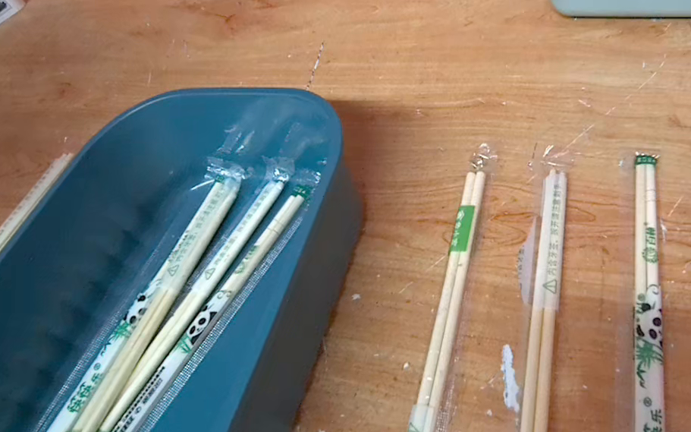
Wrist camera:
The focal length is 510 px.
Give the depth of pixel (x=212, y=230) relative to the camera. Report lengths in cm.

About 34.1 centimetres.

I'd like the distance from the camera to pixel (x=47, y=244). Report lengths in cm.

About 31.5 centimetres.

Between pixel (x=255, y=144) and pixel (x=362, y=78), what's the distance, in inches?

About 3.9 inches.

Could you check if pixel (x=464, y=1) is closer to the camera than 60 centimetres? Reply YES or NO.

YES.

